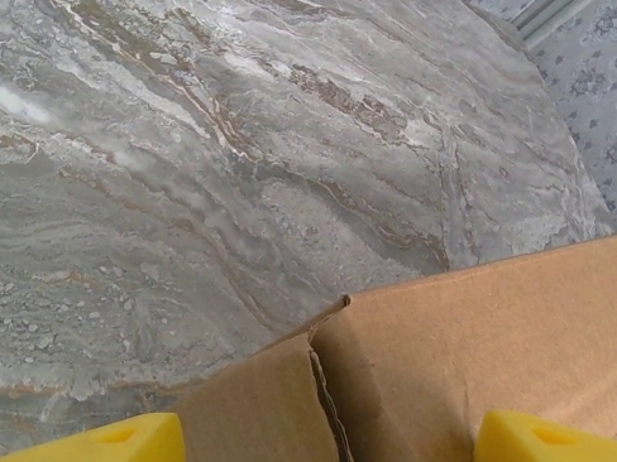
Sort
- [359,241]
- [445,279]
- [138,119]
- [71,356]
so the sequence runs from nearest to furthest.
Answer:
[445,279] → [71,356] → [138,119] → [359,241]

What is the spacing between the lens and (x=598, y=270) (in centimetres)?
16.2

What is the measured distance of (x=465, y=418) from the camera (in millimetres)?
94

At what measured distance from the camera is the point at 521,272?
0.134 metres

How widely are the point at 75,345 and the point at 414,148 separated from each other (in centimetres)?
31.6

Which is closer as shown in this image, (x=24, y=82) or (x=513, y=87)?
(x=24, y=82)

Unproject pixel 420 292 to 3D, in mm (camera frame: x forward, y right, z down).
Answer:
(107, 24, 13)

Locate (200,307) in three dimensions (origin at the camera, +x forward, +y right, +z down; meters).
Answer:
(0.252, -0.055, 0.039)

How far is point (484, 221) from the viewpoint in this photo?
447mm

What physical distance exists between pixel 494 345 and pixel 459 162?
0.381m

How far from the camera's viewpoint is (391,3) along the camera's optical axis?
52.7cm

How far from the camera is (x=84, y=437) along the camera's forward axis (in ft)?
0.256

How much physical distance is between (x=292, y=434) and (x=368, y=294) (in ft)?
0.100

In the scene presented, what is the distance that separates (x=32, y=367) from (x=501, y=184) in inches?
17.30

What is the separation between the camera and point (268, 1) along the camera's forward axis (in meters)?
0.401

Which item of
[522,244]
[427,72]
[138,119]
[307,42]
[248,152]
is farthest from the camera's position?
[427,72]

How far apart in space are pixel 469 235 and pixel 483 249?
0.019m

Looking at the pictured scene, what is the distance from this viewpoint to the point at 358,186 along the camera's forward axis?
1.201ft

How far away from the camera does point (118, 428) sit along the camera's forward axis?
82 millimetres

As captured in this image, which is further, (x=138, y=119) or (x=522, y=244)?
(x=522, y=244)

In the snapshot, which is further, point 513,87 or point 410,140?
point 513,87

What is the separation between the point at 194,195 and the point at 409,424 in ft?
0.714

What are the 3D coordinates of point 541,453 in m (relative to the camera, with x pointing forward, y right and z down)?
(0.069, 0.034, 0.032)
